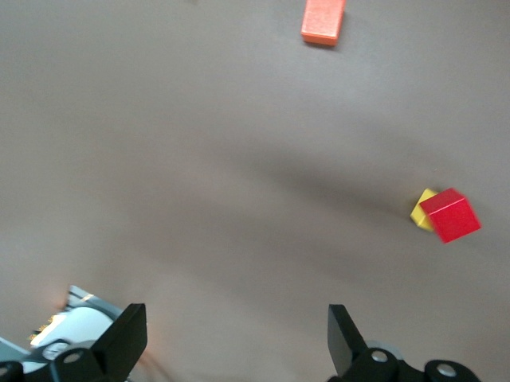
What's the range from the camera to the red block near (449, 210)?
About 0.391 meters.

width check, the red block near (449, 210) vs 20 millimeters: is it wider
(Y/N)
Y.

